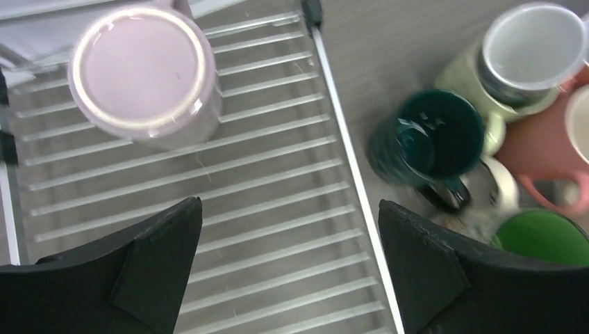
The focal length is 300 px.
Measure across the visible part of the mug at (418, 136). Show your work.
Physical span ≈ 8.9 cm
Edge pixels: (385, 121), (476, 163)
Apparent span = √((476 − 385)² + (163 − 121)²) = 100 px
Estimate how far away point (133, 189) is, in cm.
32.3
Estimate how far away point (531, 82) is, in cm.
24.5
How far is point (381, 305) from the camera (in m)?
0.33
